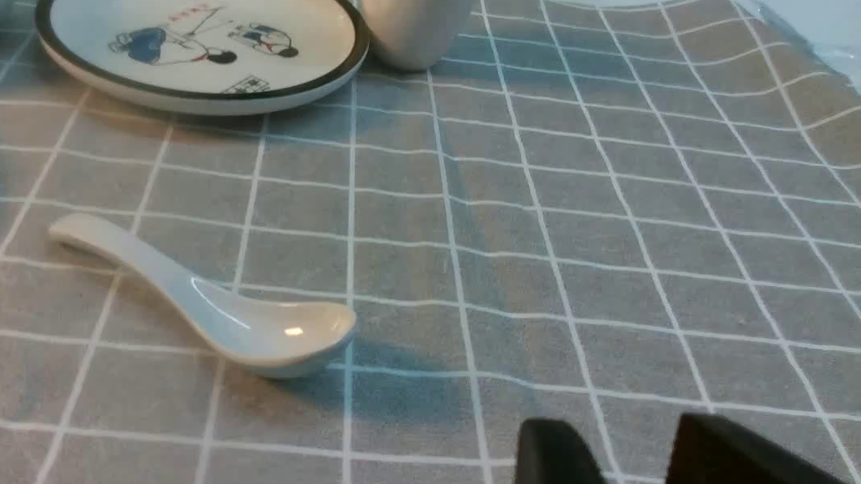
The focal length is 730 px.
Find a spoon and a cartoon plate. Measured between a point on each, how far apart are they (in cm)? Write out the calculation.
Spoon: pixel (267, 334), depth ~ 27.7 cm
Cartoon plate: pixel (214, 44), depth ~ 45.0 cm
Difference in the image plane ~ 17.3 cm
Depth difference = 45.0 - 27.7 = 17.3 cm
Distance = sqrt(difference in the image plane**2 + depth difference**2) = sqrt(17.3**2 + 17.3**2) = 24.5 cm
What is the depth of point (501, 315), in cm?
32.1
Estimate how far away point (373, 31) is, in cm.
45.8
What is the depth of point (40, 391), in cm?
26.1
